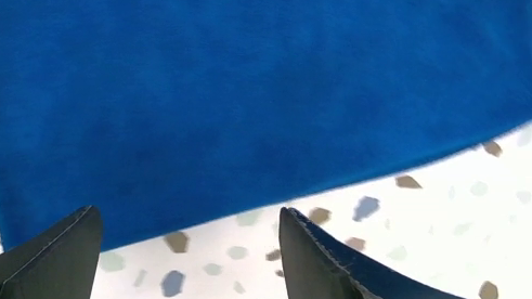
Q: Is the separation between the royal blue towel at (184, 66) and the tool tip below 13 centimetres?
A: yes
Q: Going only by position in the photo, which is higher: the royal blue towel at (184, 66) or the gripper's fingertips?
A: the royal blue towel at (184, 66)
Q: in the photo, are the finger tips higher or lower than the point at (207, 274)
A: higher
